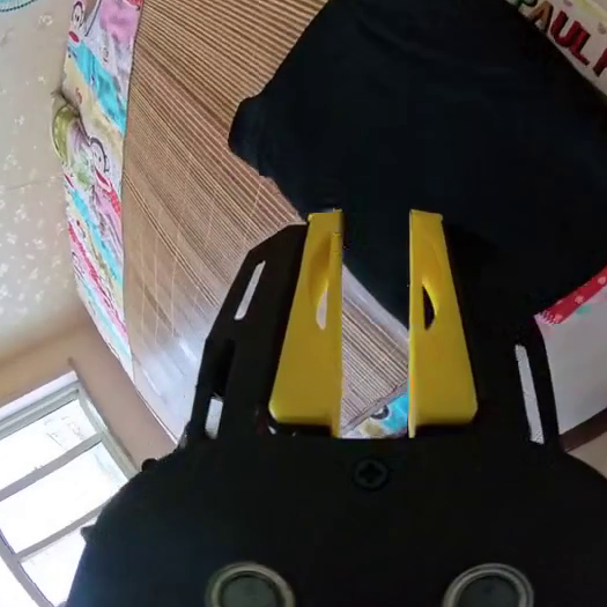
distance from camera to the black long sleeve @ (445,132)? Use a full sentence. The range from the camera to the black long sleeve @ (445,132) is 20.0 centimetres.
Find the depth of the point at (108,390). Use a full sentence. The point at (108,390) is at a depth of 201.9 centimetres.
How far off is the point at (606,207) from whoever took this picture? Use a full sentence. The depth of the point at (606,207) is 15.2 centimetres.
